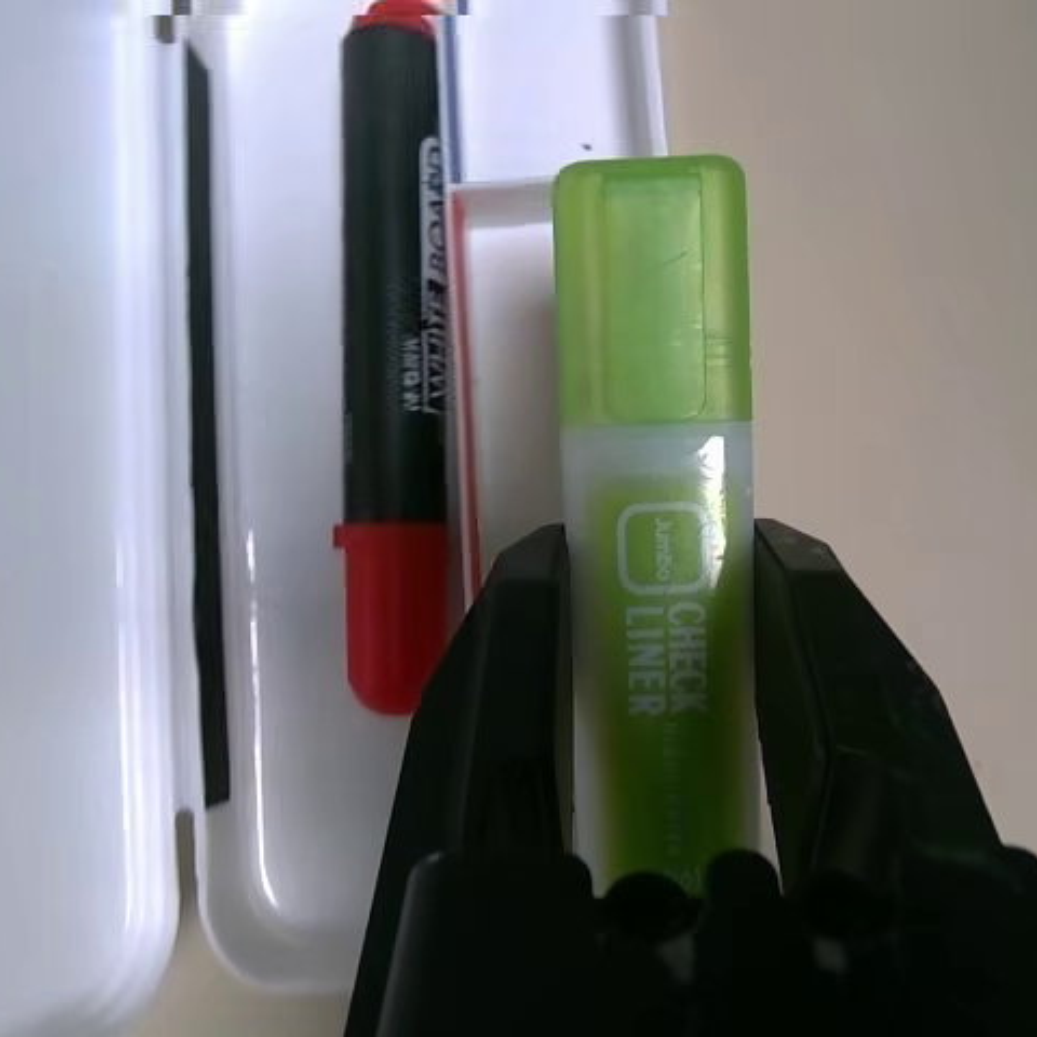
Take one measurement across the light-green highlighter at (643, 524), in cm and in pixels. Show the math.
Real size ~ 2.4 cm
Edge pixels: (567, 527), (753, 521)
Size in the image = sqrt((753 - 567)**2 + (527 - 521)**2) = 186 px
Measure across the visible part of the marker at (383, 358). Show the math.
Real size ~ 1.8 cm
Edge pixels: (344, 358), (448, 358)
Size in the image = 448 - 344 = 104 px
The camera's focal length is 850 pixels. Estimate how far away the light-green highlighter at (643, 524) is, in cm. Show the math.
Distance = focal length * real size / size in the image = 850 * 2.4 / 186 = 11.0 cm
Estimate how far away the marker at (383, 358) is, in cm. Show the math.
Distance = focal length * real size / size in the image = 850 * 1.8 / 104 = 14.7 cm
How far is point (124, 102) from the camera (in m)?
0.15
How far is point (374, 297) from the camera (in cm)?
14.7
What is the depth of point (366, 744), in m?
0.16
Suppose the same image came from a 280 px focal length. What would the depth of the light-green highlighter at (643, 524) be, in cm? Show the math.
Distance = focal length * real size / size in the image = 280 * 2.4 / 186 = 3.6 cm
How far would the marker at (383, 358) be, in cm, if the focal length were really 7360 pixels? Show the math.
Distance = focal length * real size / size in the image = 7360 * 1.8 / 104 = 127.4 cm
